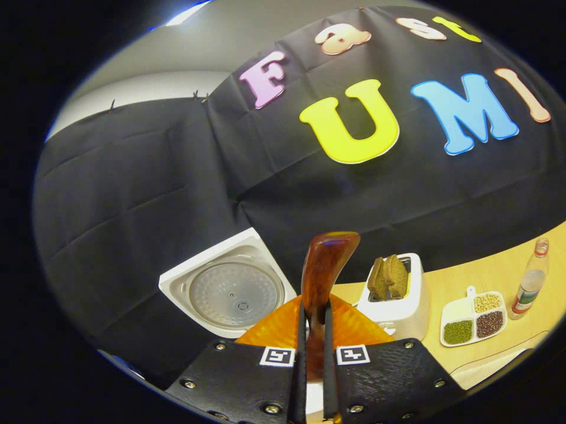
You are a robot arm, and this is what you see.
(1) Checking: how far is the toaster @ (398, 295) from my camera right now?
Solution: Estimated at 27.8 cm.
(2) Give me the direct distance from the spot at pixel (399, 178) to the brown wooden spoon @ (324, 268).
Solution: 60.2 cm or so.
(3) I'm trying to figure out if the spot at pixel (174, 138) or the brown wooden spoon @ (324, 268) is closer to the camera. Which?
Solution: Going with the brown wooden spoon @ (324, 268).
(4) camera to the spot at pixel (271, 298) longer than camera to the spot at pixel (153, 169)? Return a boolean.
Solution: false
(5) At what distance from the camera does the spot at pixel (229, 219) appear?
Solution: Estimated at 93.0 cm.
